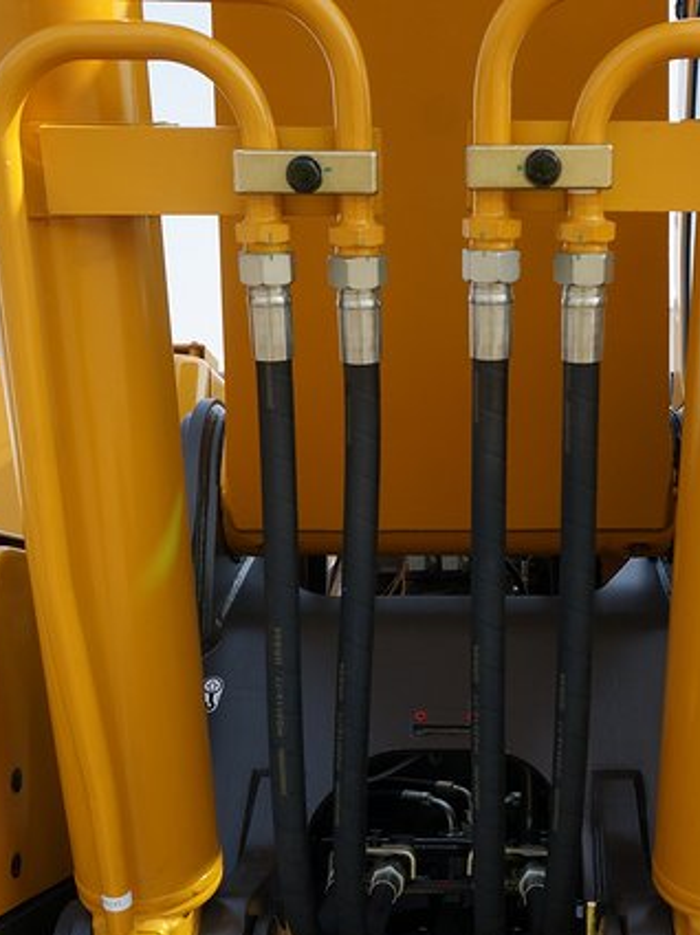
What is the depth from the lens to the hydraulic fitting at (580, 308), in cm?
98.5
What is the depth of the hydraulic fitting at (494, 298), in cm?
98.5
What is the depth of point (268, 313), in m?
0.962
